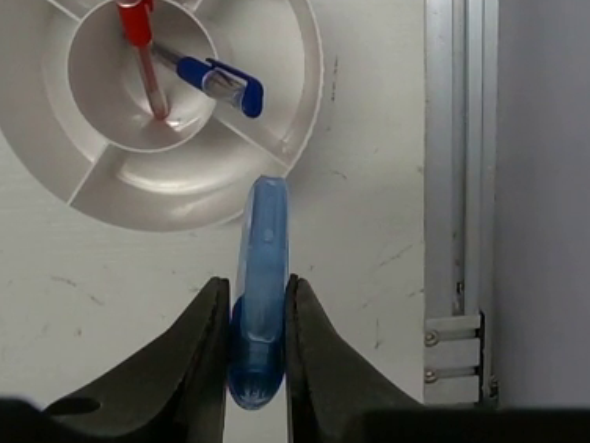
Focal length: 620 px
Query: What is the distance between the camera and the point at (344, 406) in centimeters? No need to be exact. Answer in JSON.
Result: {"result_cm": 8}
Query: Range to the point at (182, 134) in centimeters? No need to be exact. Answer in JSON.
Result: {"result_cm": 27}
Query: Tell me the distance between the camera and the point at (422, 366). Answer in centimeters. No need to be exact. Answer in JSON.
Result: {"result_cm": 42}
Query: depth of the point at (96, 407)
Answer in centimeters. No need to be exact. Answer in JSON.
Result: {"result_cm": 7}
